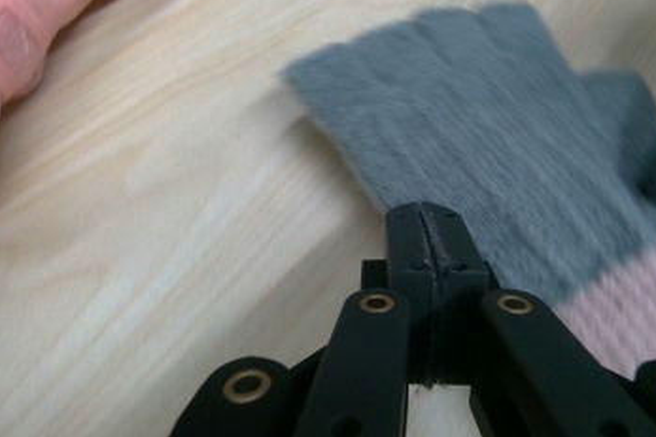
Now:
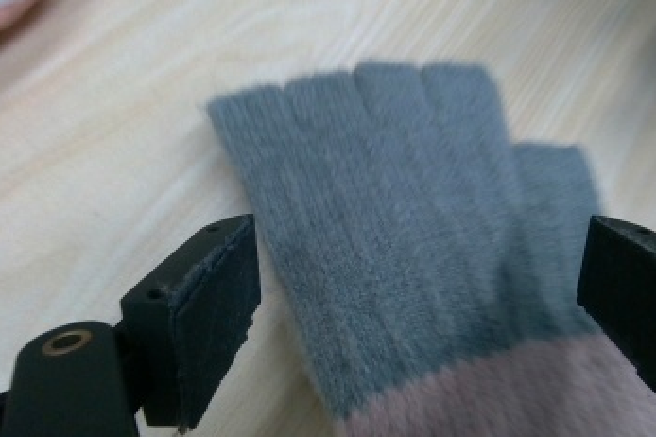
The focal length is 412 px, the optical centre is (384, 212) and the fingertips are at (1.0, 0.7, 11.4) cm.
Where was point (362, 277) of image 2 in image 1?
[498, 211]
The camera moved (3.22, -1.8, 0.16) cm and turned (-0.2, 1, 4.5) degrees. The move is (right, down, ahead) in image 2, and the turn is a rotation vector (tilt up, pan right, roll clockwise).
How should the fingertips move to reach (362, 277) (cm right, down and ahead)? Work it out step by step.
Match in image 1: (498, 211)
Lens distortion: small
Corrected for the turn = (498, 211) rotated by (0.2, -1, -4.5) degrees = (490, 201)
Parallax in x = 490 − 362 = 128 px
Pixels from centre = 490 − 384 = 106 px
Depth = (focal length × move right − pixels from centre × move ahead) / parallax = (412 × 3.22 − 106 × 0.16) / 128 = (1326.64 − 16.96) / 128 = 1309.68 / 128 = 10.2 cm
Right of the camera = (x − centre x) × depth / focal length = (362 − 384) × 10.2 / 412 = -0.5 cm
Down from the camera = (y − centre y) × depth / focal length = (277 − 212) × 10.2 / 412 = 1.6 cm
Offset = (right, down, depth) − fingertips = (-0.5, 1.6, 10.2) − (1.0, 0.7, 11.4) = (-1.5, 0.9, -1.2) cm
Would closing now pinch that exact spot? yes
